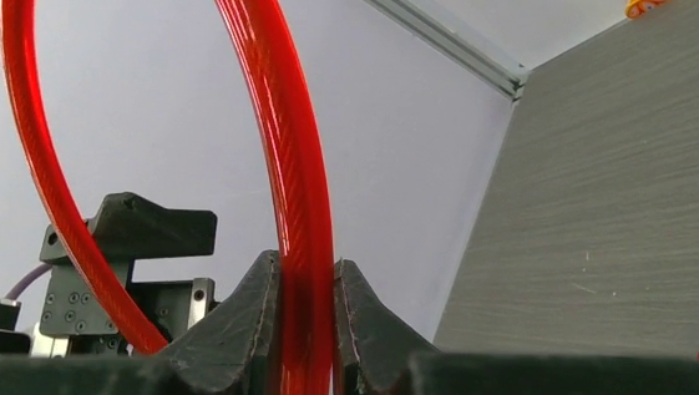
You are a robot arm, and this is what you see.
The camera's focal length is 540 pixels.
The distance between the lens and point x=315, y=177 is 0.119 m.
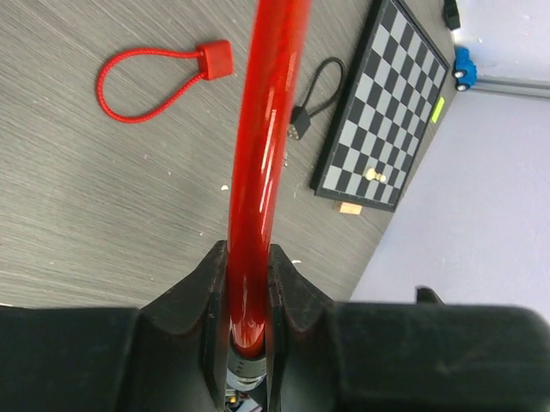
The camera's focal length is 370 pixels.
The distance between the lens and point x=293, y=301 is 0.088 m.
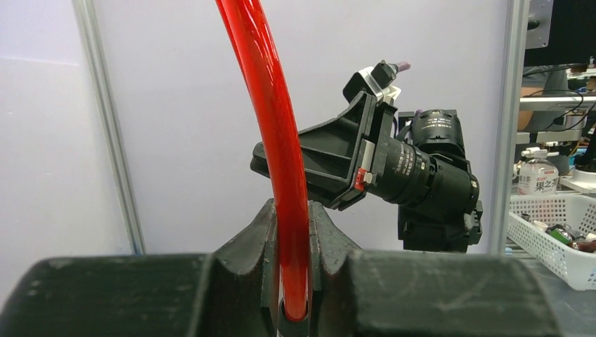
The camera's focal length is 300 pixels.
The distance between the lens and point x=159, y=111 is 0.826 m.
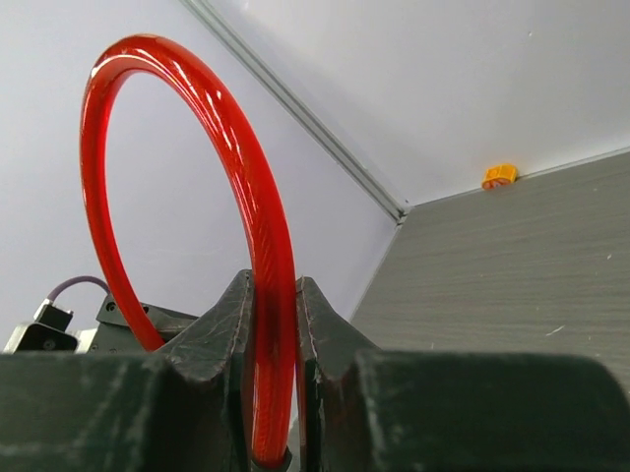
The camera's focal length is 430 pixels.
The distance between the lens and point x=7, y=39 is 0.700 m.
